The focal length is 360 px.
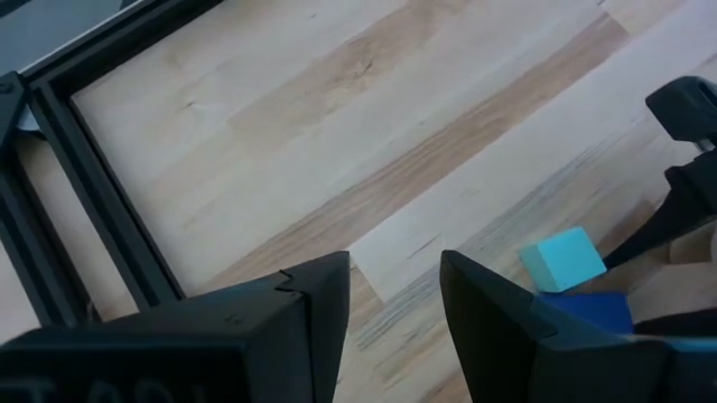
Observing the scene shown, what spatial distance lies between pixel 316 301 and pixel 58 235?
27.3 centimetres

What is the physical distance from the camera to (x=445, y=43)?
274 millimetres

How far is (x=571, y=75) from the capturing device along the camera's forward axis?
0.866 ft

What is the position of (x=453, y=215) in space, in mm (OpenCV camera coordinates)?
(61, 7, 243)

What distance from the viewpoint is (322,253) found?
0.240 m

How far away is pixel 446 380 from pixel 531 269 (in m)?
0.086

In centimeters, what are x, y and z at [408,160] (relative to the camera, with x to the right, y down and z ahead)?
(3.2, -3.1, 25.3)

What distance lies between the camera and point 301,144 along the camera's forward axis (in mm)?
259

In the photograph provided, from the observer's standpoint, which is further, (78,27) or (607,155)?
(78,27)

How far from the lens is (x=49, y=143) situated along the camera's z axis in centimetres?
25.5

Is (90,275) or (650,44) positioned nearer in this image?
(90,275)

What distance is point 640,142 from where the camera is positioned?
250 mm

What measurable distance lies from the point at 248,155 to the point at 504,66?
199mm

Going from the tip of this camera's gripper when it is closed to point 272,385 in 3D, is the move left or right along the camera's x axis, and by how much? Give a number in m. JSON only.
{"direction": "left", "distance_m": 0.021}

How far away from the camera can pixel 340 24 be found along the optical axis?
0.282 meters

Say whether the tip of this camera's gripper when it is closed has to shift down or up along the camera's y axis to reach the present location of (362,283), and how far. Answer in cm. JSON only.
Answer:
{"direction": "down", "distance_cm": 3.2}

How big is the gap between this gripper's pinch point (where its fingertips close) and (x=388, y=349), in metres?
0.135

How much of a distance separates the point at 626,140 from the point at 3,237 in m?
0.428

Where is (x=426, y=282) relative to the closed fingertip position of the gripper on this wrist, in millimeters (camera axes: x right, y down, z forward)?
(31, 31, 124)

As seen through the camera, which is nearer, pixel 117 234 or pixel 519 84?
pixel 117 234

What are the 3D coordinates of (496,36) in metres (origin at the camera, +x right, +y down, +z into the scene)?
(0.102, -0.128, 0.274)

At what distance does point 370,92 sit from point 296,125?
0.060 meters

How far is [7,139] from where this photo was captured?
253mm

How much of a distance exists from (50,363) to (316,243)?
0.207 metres

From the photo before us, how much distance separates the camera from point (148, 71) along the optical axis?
0.917 feet
